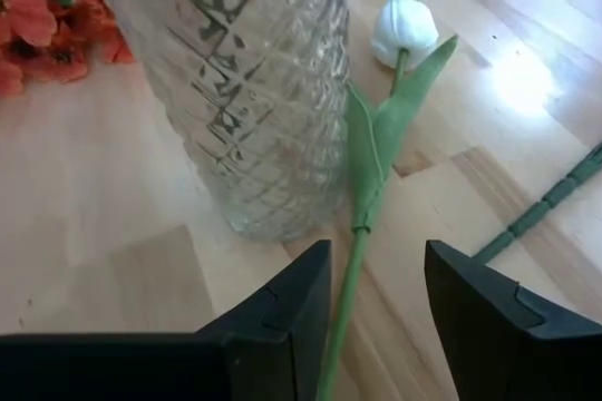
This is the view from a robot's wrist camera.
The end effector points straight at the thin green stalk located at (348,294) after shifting 12 mm left and 20 mm down.
